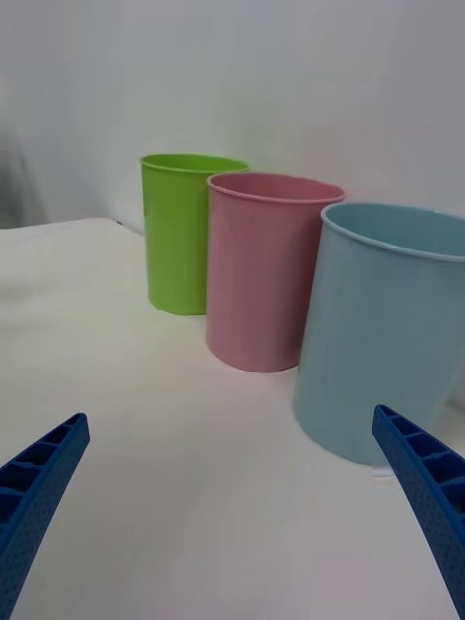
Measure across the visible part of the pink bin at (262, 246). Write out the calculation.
Actual size ~ 26.6 cm
Opposite edges: (274, 370), (276, 174)
Apparent size = sqrt((276 - 274)**2 + (370 - 174)**2) = 196 px
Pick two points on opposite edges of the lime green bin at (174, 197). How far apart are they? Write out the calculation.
Actual size ~ 26.8 cm
Opposite edges: (194, 154), (194, 314)
Apparent size = 314 - 154 = 160 px
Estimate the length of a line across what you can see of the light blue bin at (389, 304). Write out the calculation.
Actual size ~ 26.4 cm
Opposite edges: (366, 463), (404, 206)
Apparent size = sqrt((404 - 366)**2 + (463 - 206)**2) = 260 px
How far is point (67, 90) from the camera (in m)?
1.015
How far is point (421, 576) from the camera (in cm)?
28.4
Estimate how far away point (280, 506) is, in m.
0.327
